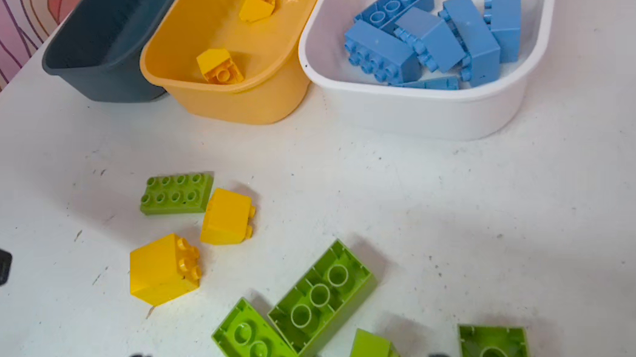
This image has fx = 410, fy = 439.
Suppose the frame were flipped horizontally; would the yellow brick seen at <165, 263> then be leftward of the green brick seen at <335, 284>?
no
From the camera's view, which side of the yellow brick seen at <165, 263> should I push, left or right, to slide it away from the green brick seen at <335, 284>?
right
